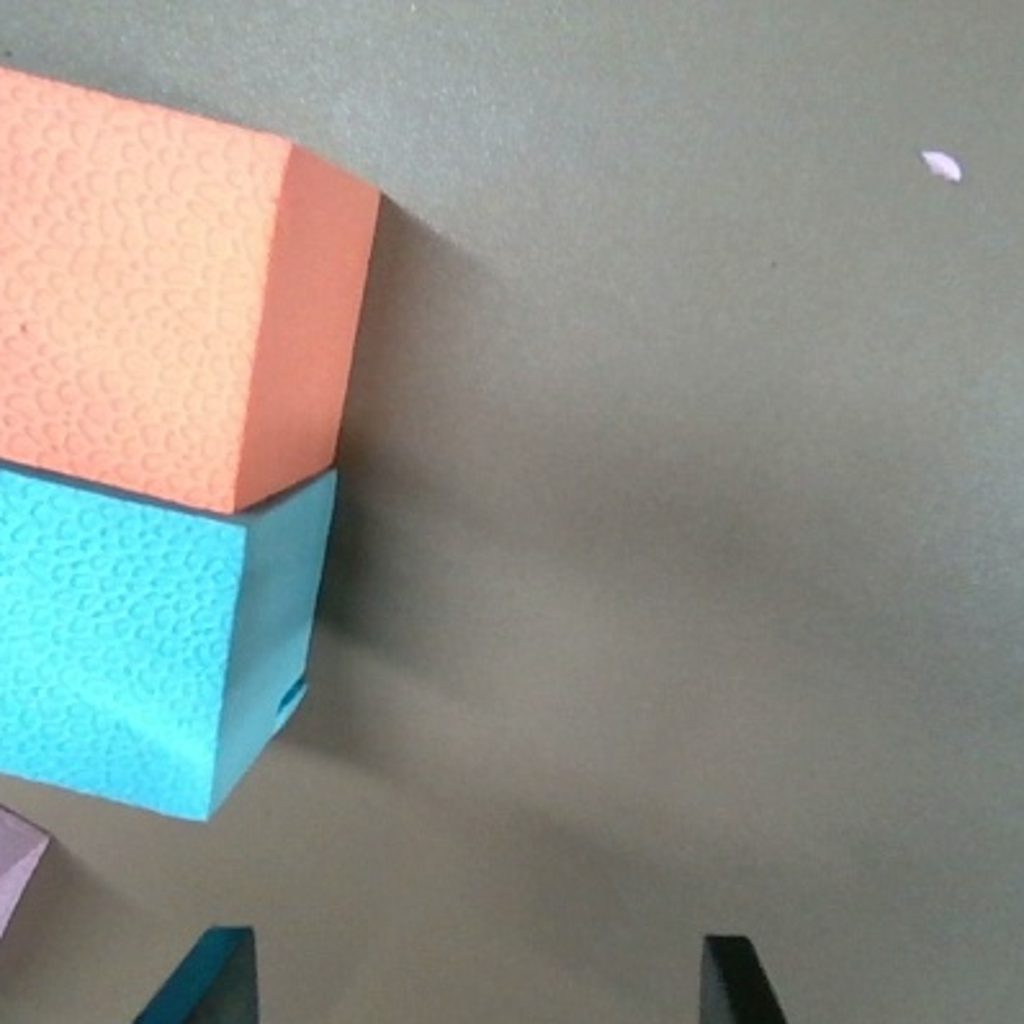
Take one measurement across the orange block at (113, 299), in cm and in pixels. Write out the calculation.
Real span ≈ 6.0 cm
Endpoints: (70, 473), (160, 109)
Span in pixels = √((160 - 70)² + (473 - 109)²) = 375 px
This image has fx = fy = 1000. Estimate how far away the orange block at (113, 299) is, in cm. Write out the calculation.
Distance from the camera = focal length × real span / span in pixels = 1000 × 6.0 / 375 = 16.0 cm
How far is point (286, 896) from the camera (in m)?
0.262
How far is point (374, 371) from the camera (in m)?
0.218
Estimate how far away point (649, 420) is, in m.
0.218
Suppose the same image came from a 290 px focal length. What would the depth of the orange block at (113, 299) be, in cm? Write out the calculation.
Distance from the camera = focal length × real span / span in pixels = 290 × 6.0 / 375 = 4.6 cm
